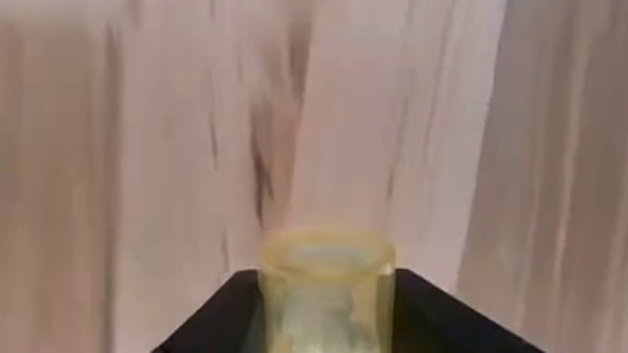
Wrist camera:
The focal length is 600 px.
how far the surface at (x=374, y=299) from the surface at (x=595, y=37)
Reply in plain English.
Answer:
roughly 9 centimeters
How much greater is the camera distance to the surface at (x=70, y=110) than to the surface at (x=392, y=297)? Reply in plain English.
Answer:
My estimate is 6 centimeters.
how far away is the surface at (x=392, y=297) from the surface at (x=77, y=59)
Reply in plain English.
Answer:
roughly 11 centimeters
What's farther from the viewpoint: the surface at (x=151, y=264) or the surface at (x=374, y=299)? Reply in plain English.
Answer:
The surface at (x=151, y=264) sits farther back.
